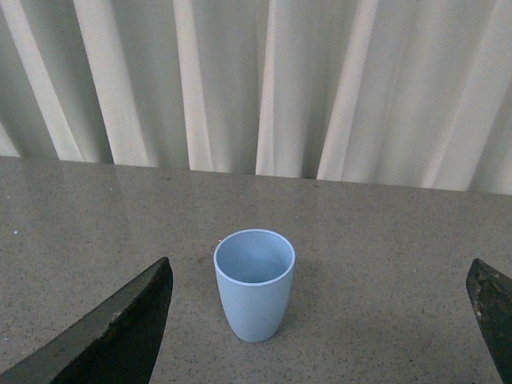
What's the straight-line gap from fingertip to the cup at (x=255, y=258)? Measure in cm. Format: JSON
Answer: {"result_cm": 29.4}
